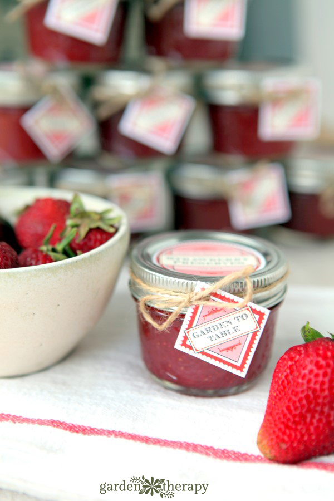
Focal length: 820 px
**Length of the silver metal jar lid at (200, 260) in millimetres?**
72 millimetres

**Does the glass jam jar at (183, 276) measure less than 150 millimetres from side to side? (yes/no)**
yes

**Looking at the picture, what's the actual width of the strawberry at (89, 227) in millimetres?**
26 millimetres

